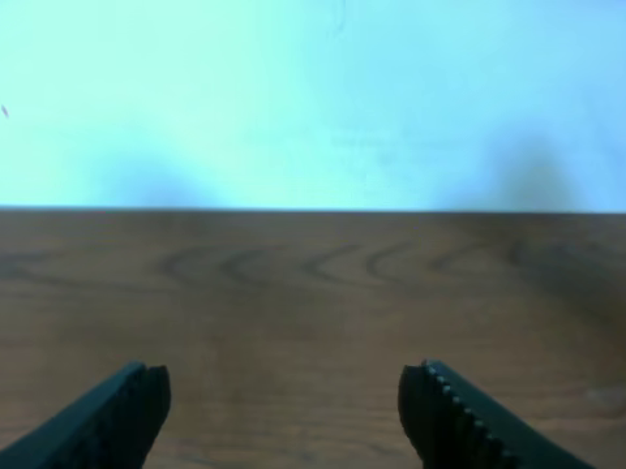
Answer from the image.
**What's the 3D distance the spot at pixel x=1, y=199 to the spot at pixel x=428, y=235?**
62.9 cm

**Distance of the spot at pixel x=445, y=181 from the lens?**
66.4 cm

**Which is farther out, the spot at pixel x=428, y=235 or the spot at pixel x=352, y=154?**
the spot at pixel x=428, y=235

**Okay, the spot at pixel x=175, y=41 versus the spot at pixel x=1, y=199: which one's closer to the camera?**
the spot at pixel x=175, y=41

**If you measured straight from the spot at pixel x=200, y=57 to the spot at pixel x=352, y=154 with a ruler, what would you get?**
24.0 cm

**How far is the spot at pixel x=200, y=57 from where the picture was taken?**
44.2 cm

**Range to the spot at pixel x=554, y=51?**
50.7 cm

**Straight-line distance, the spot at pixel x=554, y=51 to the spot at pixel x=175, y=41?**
42.9 cm

